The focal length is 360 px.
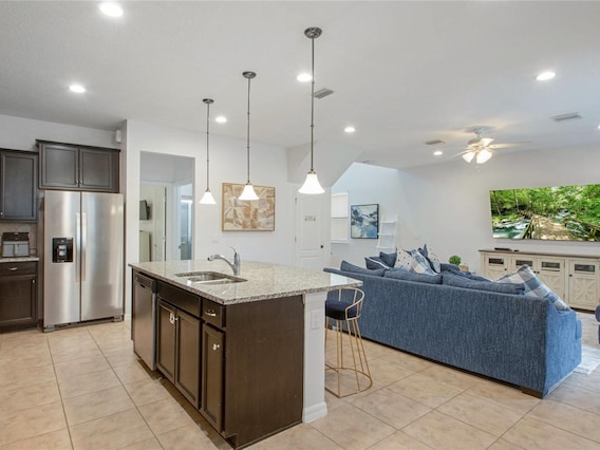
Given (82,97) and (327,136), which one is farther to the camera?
(327,136)

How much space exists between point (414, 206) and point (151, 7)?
23.4 ft

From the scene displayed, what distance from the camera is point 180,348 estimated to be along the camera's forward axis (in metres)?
2.60

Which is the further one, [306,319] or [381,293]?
[381,293]

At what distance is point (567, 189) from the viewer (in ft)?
20.6

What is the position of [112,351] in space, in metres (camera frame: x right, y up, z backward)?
(-1.97, -1.32, -3.68)

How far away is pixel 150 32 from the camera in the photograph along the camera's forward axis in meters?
2.63

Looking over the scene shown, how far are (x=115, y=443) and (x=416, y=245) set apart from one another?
24.1 feet

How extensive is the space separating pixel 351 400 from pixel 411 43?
2.81m

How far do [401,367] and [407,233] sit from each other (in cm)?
545

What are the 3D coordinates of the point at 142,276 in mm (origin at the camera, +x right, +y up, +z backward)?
(-1479, -479, -3298)

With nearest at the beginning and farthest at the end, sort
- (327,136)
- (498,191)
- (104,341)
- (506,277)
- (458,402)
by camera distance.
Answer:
(458,402) < (506,277) < (104,341) < (327,136) < (498,191)

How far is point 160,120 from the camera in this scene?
15.8 feet

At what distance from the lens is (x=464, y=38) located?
9.18 ft

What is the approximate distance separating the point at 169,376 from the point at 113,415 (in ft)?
1.48

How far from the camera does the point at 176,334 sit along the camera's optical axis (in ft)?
8.65

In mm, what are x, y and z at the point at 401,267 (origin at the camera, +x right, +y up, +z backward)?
(1309, -552, -4680)

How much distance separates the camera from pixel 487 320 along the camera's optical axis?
3.11m

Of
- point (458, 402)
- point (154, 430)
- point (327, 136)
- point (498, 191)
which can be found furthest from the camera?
point (498, 191)

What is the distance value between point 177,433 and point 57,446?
2.28 ft

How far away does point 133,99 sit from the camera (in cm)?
401

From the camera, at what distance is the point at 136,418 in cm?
242

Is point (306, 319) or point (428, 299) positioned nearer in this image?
point (306, 319)
